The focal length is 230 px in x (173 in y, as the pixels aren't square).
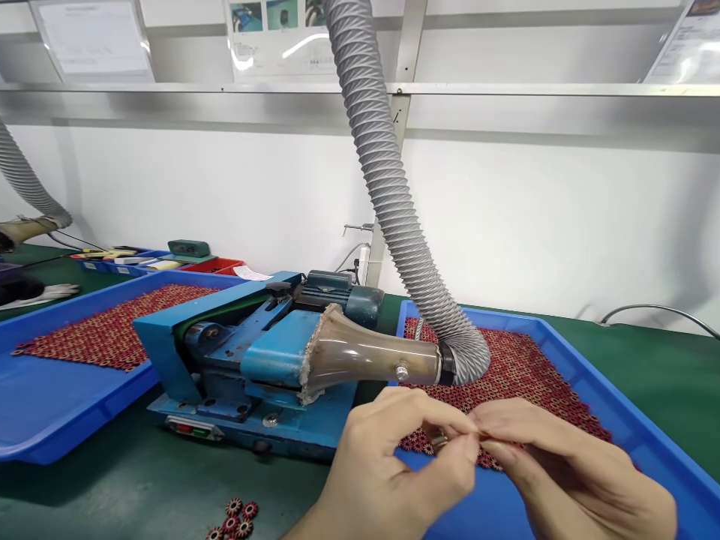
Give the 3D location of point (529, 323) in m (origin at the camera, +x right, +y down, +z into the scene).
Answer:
(0.457, 0.192, 0.620)

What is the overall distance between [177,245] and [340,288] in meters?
0.853

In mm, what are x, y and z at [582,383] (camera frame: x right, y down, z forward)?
(428, 288, 438)

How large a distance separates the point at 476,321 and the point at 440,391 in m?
0.297

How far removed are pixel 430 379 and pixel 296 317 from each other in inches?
8.80

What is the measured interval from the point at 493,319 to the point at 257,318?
60.0 centimetres

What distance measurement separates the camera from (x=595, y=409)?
395mm

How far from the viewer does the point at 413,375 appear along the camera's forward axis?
11.94 inches

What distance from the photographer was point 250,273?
51.2 cm

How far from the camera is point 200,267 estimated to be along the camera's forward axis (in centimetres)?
93.8

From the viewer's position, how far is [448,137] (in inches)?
25.31

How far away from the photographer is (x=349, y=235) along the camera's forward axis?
0.802 metres

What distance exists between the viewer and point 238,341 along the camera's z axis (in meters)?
0.317

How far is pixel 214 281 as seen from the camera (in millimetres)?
779

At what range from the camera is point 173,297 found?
737 mm

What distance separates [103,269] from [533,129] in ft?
5.005

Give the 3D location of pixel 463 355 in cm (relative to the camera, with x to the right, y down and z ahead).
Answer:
(14.2, 15.5, 31.4)

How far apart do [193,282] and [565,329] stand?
129.6 centimetres
